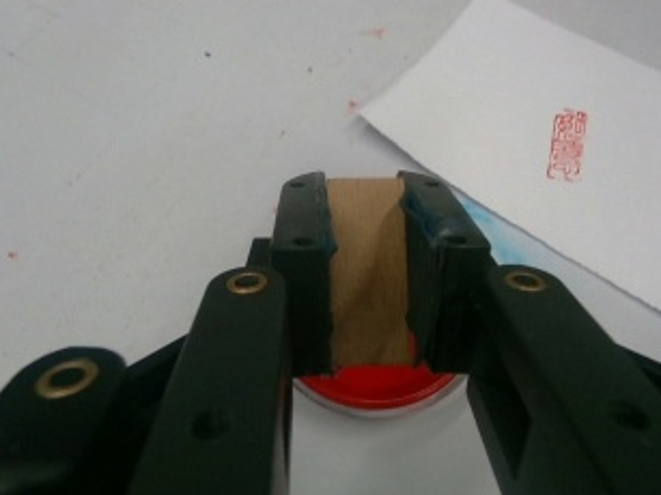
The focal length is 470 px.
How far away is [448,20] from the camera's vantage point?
8.65 inches

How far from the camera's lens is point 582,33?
0.212 metres

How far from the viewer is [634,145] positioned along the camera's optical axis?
0.624ft

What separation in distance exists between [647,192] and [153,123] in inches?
8.22

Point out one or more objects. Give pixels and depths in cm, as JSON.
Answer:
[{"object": "brown wooden stamp", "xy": [369, 270], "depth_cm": 9.8}]

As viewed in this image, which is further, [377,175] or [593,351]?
[377,175]

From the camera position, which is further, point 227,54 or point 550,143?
point 227,54

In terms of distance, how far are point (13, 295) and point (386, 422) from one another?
0.150 meters

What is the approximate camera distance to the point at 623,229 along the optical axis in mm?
178

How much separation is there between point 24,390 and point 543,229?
0.173 meters

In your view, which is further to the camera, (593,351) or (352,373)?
(352,373)

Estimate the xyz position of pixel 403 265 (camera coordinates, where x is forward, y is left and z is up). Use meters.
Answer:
(0.098, -0.015, -0.004)

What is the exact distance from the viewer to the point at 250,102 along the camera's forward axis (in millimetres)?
209

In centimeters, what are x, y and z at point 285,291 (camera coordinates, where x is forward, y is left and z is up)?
(7.6, 0.7, -0.7)

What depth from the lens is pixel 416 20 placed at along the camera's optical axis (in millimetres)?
221

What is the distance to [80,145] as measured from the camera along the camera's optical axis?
20.6cm

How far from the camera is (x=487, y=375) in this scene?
8.0cm

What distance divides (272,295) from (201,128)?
152 mm
